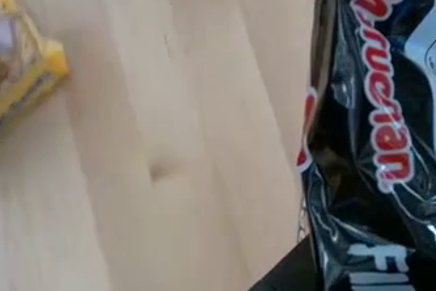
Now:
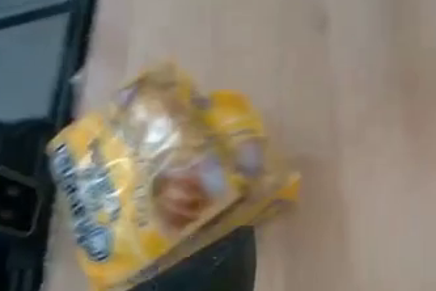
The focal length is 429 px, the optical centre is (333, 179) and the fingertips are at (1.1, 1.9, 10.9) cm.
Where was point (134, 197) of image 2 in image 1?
out of view
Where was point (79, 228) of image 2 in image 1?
out of view
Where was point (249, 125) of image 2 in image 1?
out of view
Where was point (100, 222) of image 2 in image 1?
out of view
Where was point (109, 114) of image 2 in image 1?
out of view
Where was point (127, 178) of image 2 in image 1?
out of view
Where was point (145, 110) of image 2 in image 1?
out of view
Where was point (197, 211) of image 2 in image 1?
out of view
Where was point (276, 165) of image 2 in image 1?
[33, 38]
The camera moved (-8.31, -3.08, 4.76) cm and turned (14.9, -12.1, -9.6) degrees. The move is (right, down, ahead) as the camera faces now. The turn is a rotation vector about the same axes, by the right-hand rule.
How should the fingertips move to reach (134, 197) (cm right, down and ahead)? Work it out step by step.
Same point in image 1: out of view, so can't triangulate
Estimated depth ≈ 25.8 cm
Right of the camera = (x - centre x) * depth / focal length = (134 - 333) * 25.8 / 429 = -12.0 cm
Down from the camera = (y - centre y) * depth / focal length = (197 - 179) * 25.8 / 429 = 1.1 cm
From the fingertips = (right, down, depth) - fingertips = (-12.0, 1.1, 25.8) - (1.1, 1.9, 10.9) = (-13.1, -0.8, 14.9) cm
Is that point where the fingertips would close? no
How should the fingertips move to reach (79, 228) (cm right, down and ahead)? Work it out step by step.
Same point in image 1: out of view, so can't triangulate
Estimated depth ≈ 26.2 cm
Right of the camera = (x - centre x) * depth / focal length = (79 - 333) * 26.2 / 429 = -15.5 cm
Down from the camera = (y - centre y) * depth / focal length = (228 - 179) * 26.2 / 429 = 3.0 cm
From the fingertips = (right, down, depth) - fingertips = (-15.5, 3.0, 26.2) - (1.1, 1.9, 10.9) = (-16.6, 1.1, 15.3) cm
Is that point where the fingertips would close? no
